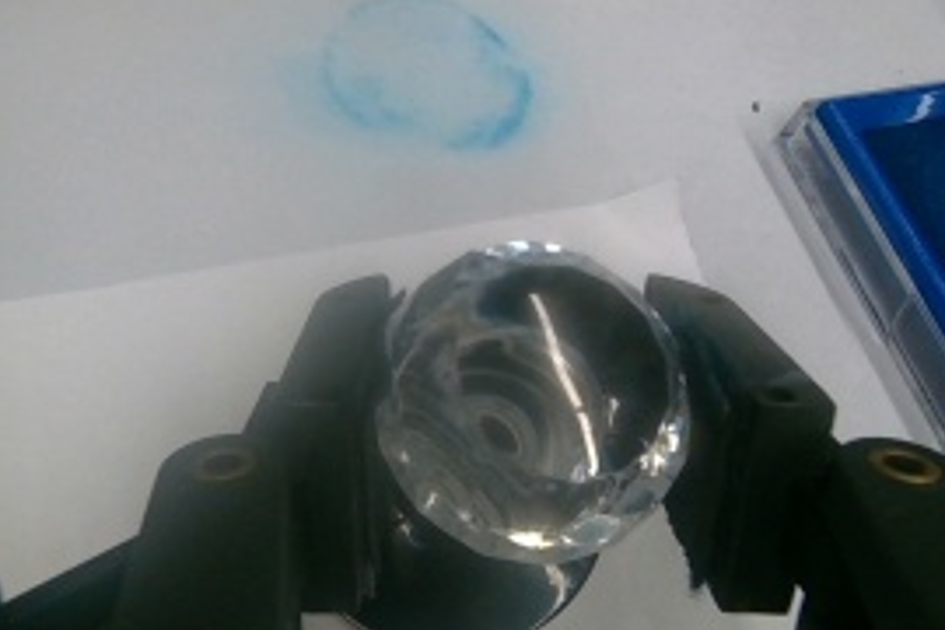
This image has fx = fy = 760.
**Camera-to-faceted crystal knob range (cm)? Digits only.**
8.8

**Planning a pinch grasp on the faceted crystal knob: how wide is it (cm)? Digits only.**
3.4

